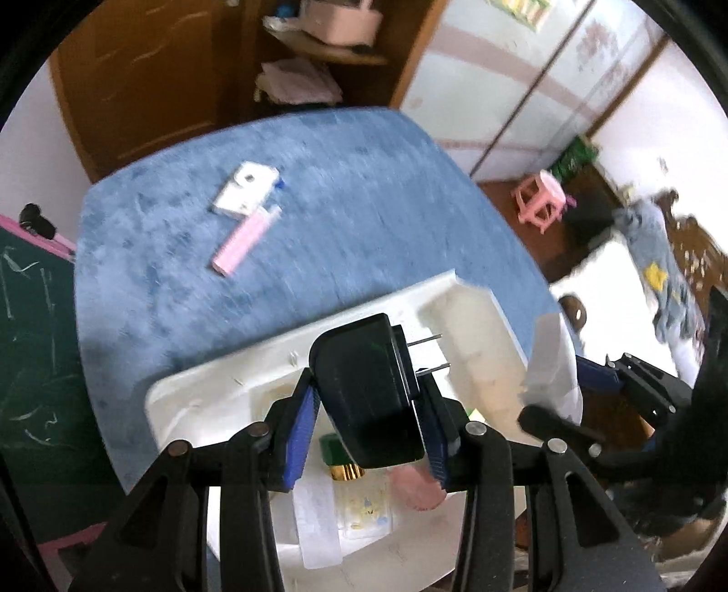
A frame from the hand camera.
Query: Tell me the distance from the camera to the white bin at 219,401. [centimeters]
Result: about 22.7 centimeters
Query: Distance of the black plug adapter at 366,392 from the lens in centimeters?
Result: about 9.3 centimeters
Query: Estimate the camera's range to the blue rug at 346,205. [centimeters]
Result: about 35.5 centimeters
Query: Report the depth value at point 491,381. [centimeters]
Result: about 27.7 centimeters
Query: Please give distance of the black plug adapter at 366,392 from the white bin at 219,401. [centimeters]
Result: about 20.2 centimeters
